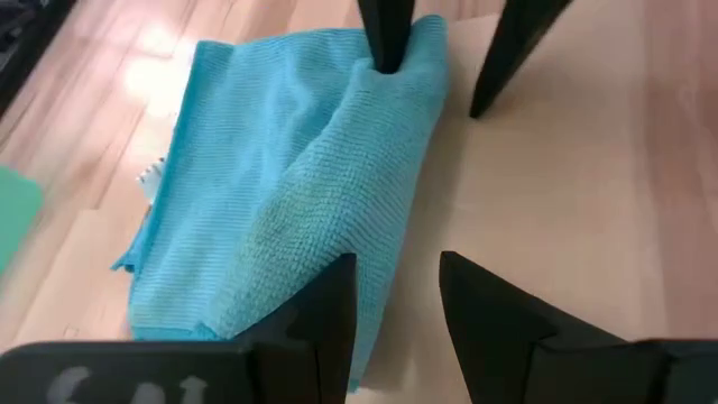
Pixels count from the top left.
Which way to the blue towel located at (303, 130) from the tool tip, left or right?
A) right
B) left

B

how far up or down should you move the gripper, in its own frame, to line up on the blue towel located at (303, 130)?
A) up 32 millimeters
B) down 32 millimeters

A

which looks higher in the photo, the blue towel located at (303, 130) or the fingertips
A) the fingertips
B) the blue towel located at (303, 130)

B

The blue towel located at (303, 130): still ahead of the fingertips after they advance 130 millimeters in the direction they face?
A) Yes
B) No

B

